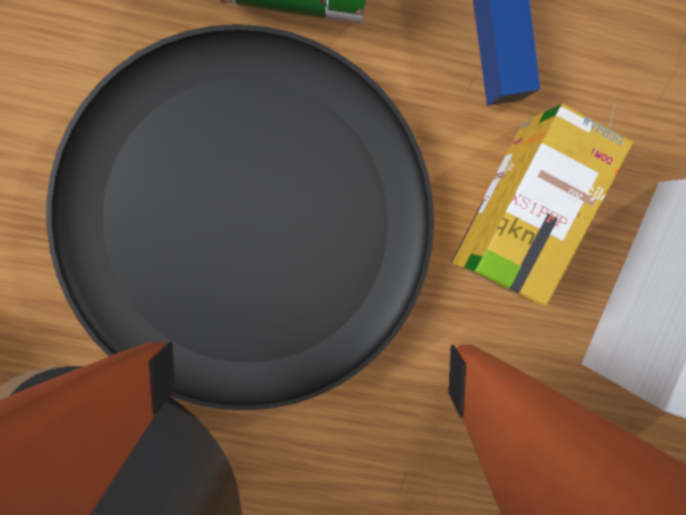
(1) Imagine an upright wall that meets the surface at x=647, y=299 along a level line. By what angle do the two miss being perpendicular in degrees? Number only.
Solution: 90
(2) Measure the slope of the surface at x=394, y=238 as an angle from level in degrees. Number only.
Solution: 16
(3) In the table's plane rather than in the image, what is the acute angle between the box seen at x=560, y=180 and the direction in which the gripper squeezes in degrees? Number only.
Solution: 64
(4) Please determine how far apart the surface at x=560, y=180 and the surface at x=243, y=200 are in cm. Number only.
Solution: 11.1
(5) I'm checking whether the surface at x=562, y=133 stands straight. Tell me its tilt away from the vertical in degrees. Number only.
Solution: 90
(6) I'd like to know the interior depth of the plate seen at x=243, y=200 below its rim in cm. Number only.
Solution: 0.8
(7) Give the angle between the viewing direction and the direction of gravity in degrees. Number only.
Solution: 6
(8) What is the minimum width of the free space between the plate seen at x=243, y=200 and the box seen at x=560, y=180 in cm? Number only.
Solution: 1.1
